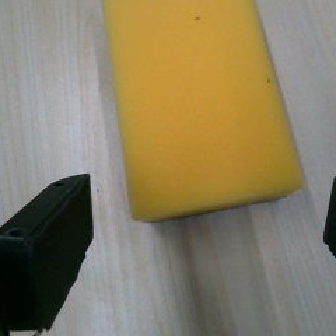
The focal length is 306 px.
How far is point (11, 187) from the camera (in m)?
0.16
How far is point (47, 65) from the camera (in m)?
0.18
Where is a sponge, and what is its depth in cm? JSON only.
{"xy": [201, 105], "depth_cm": 12.8}
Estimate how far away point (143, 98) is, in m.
0.13
